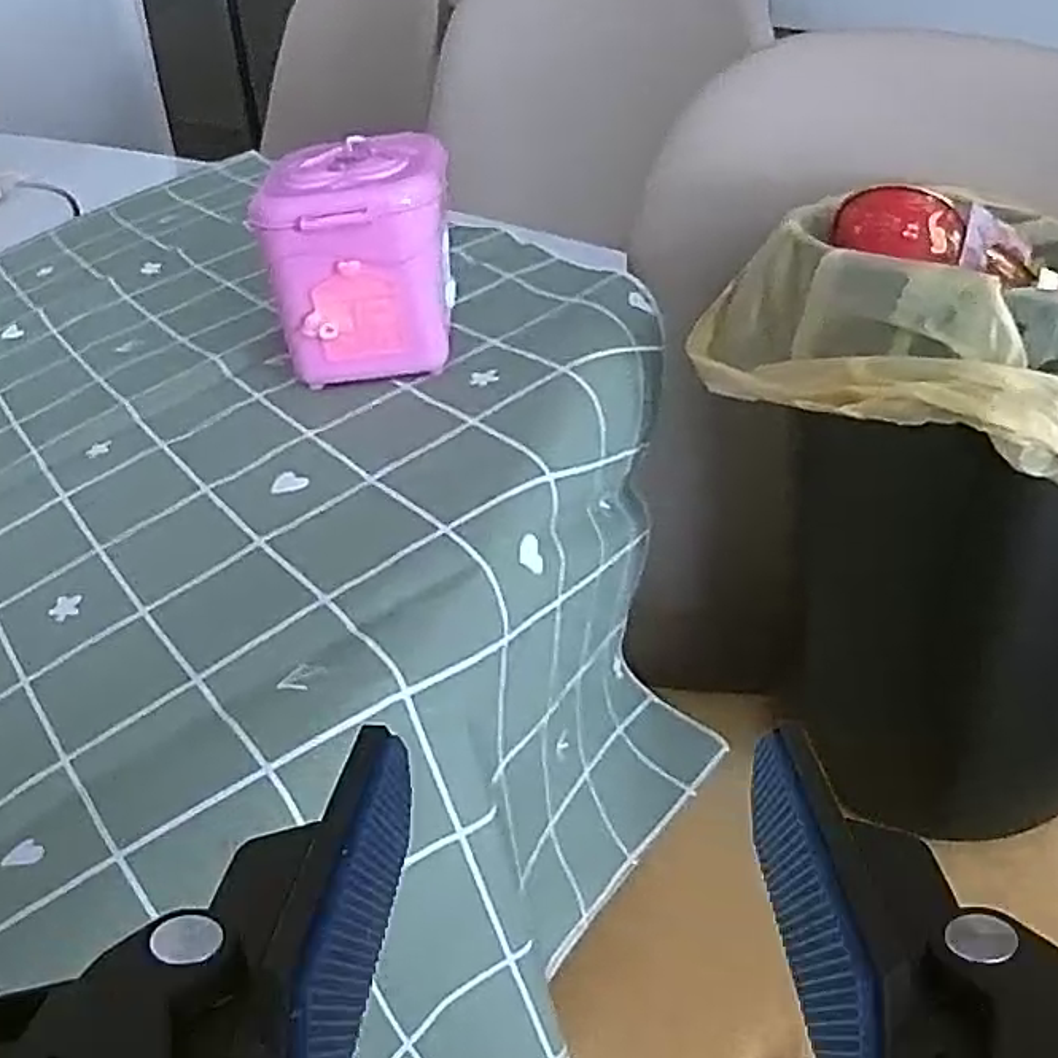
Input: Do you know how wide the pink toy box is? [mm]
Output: 76 millimetres
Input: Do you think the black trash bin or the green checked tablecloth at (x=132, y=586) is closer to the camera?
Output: the green checked tablecloth
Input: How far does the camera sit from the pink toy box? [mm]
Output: 385 millimetres
